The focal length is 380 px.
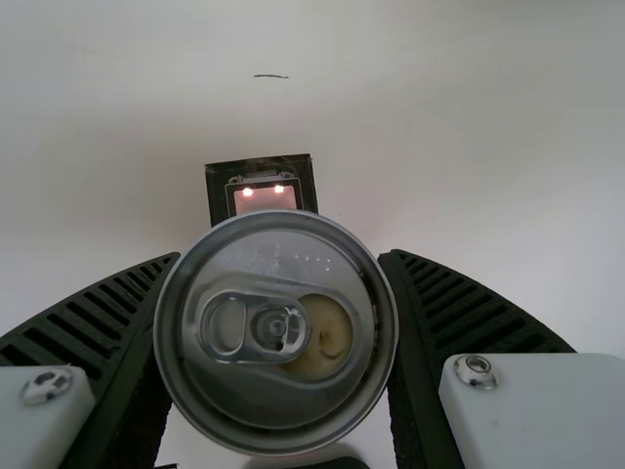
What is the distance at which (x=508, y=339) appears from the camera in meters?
0.08

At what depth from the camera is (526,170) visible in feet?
0.89

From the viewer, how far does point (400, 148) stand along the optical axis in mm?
262

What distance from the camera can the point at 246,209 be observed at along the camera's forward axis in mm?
249

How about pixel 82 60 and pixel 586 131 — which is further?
pixel 586 131

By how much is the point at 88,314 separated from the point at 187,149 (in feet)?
0.58

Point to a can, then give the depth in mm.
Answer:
[260,401], 88 mm

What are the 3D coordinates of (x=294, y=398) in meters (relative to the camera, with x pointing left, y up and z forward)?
(0.004, -0.040, 0.089)

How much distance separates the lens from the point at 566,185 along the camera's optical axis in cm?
27.3

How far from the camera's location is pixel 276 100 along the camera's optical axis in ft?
0.84

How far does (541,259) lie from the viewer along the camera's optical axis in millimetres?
267

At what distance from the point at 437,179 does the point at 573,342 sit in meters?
0.15

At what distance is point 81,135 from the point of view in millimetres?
242

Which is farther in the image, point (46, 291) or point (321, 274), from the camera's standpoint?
point (46, 291)

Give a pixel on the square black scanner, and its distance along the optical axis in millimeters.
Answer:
(263, 175), 252 millimeters

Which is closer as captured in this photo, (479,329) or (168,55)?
(479,329)

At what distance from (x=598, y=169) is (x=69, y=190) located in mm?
365

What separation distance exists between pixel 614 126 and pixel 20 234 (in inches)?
16.35

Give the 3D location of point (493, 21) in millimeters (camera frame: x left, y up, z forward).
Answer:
(-133, 151, 276)
